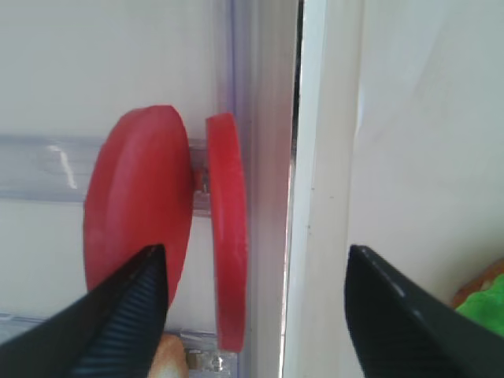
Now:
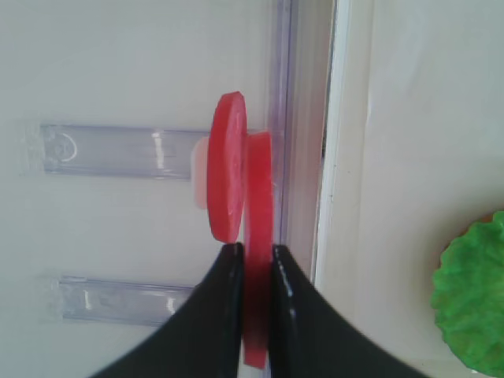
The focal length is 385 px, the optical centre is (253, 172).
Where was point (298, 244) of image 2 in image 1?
[266, 284]
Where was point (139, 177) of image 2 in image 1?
[49, 201]
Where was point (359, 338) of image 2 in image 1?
on the gripper
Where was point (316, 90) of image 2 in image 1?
[284, 85]
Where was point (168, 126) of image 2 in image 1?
[78, 135]
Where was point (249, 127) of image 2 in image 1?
[190, 137]
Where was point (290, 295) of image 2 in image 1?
on the gripper
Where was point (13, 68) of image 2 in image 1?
out of view
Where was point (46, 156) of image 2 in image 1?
out of view
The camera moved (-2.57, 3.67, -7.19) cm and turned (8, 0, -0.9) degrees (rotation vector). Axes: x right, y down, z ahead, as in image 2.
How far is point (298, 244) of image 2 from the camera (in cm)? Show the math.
In image 1: (266, 284)
Lens distortion: small
With the camera's turn undone = (266, 284) rotated by (-8, 0, 0.9) degrees = (264, 345)
Disparity in y = 345 - 244 = 101 px
Pixels from centre = 345 - 172 = 173 px
Depth = (focal length · move down - pixels from centre · move ahead) / disparity = (385 · 3.67 - 173 · (-7.19)) / 101 = (1412.95 - (-1243.87)) / 101 = 2656.82 / 101 = 26.3 cm
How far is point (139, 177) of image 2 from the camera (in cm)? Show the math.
In image 1: (49, 201)
Lens distortion: small
With the camera's turn undone = (49, 201) rotated by (-8, 0, 0.9) degrees = (44, 253)
Disparity in x = 44 - 139 = -95 px
Pixels from centre = 44 - 253 = -209 px
Depth = (focal length · move right - pixels from centre · move ahead) / disparity = (385 · (-2.57) - (-209) · (-7.19)) / (-95) = (-989.45 - 1502.71) / (-95) = -2492.16 / (-95) = 26.2 cm
